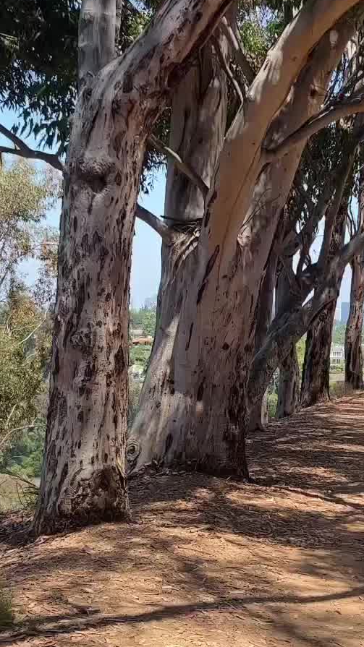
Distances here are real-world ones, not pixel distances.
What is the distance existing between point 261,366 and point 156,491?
412 cm

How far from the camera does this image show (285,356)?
42.9ft

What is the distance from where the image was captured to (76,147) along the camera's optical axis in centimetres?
545

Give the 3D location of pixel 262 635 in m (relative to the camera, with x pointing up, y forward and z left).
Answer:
(-1.27, 4.07, -0.33)

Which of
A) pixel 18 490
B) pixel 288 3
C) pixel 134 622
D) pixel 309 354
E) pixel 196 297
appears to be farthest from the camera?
pixel 309 354

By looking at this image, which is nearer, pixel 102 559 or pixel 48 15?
pixel 102 559

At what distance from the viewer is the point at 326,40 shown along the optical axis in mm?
7265

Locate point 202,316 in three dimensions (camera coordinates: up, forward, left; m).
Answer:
(0.05, 7.13, -0.15)

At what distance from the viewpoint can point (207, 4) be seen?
17.3 ft

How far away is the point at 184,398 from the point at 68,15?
402cm

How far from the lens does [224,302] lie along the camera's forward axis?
7081 mm

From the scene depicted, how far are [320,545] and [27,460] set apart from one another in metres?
17.5

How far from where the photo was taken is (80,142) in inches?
214

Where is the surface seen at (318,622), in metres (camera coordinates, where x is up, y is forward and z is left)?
(-1.30, 4.31, -0.59)

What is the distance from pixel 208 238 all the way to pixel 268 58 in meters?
1.32

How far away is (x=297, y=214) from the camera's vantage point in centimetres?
1272

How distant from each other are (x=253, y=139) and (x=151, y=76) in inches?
53.8

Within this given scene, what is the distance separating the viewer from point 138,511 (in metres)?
6.05

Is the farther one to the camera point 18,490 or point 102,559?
point 18,490

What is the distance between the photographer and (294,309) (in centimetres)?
1116

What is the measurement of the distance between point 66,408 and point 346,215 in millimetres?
9467

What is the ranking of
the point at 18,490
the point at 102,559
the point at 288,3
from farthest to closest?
the point at 18,490 → the point at 288,3 → the point at 102,559
